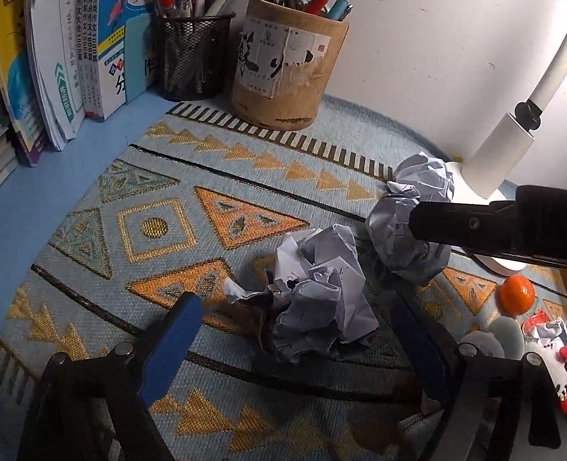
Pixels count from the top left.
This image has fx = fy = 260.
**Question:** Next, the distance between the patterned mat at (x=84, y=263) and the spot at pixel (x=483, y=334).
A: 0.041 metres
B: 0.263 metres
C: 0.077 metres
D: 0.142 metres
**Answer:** B

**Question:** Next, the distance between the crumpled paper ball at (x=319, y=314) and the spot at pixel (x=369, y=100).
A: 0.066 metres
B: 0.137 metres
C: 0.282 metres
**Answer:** C

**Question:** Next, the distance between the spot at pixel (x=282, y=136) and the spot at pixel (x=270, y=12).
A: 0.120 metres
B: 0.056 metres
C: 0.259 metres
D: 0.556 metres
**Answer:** A

